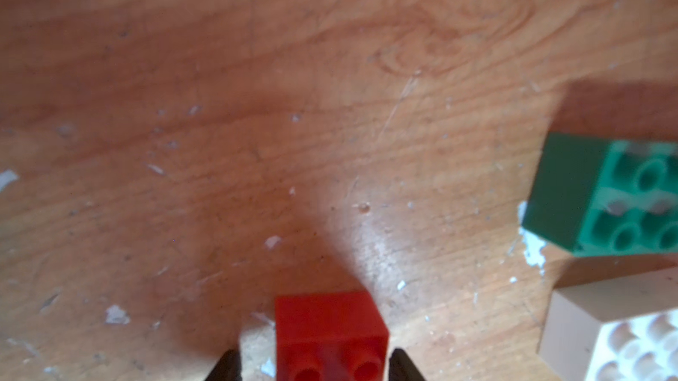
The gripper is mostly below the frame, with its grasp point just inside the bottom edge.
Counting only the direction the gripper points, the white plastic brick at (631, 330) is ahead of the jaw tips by 0.7 cm.
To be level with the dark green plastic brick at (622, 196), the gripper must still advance 1.0 cm.
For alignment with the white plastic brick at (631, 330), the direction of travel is right.
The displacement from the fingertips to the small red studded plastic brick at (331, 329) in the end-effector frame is 0.5 cm right, 2.2 cm up and 0.5 cm back.
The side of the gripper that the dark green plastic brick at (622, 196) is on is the right.
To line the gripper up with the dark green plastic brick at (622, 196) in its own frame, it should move 8.6 cm right and 5.3 cm up.
